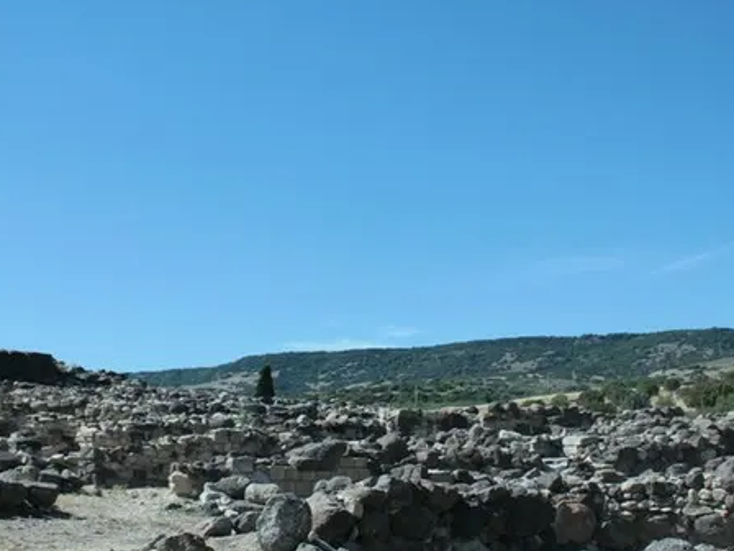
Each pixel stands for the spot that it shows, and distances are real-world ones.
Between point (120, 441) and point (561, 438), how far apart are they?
450 inches

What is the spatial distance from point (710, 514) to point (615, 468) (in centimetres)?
760

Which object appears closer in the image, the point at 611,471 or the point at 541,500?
the point at 541,500

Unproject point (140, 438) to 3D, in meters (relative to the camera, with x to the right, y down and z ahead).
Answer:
(-4.63, 3.33, 24.29)

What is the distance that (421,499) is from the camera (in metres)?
14.9

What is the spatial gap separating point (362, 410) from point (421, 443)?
7185mm

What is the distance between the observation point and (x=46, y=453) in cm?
2410

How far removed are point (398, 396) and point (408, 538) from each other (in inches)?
2374

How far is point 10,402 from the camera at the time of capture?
31291mm

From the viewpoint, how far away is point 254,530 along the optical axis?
15.1 meters

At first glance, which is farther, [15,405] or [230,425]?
[15,405]

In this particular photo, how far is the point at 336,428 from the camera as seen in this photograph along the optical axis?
28.1 metres

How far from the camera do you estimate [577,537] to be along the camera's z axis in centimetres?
1570

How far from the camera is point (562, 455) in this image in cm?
2733

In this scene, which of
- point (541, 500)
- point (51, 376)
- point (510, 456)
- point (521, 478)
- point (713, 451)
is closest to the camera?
point (541, 500)

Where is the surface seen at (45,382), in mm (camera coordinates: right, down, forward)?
(-11010, 3667, 40608)

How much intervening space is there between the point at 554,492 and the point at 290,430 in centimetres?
1070

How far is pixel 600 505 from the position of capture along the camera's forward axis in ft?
53.8

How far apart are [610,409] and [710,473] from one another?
24.8 meters

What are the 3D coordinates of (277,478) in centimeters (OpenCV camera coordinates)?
(-155, 352, 2073)

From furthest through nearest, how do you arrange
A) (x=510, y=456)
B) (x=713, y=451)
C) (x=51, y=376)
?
1. (x=51, y=376)
2. (x=713, y=451)
3. (x=510, y=456)

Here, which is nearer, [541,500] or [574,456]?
[541,500]

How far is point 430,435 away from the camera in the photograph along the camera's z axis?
2981 centimetres
